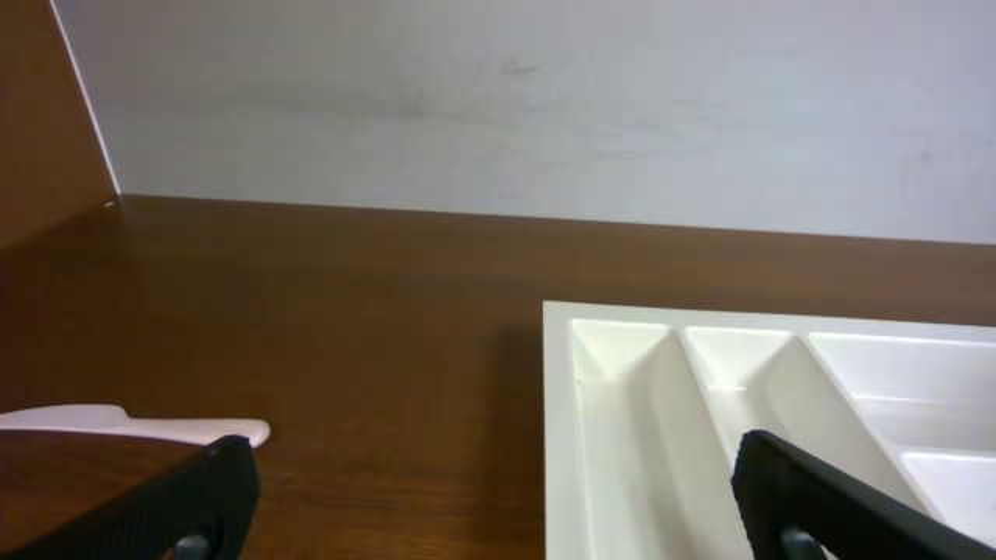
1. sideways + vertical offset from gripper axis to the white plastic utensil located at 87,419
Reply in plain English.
Go 26.4 centimetres left and 14.8 centimetres down.
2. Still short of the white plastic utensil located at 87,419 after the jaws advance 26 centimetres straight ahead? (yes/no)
No.
